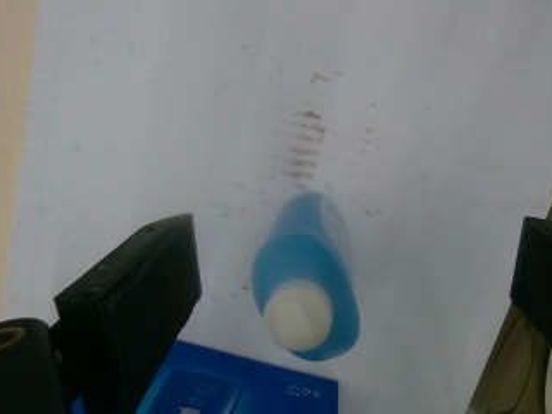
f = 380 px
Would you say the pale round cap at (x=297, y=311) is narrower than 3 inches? yes
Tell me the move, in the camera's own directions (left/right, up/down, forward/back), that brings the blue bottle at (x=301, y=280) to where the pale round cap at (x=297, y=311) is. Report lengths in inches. 0.0 inches left, 0.4 inches down, 0.6 inches back
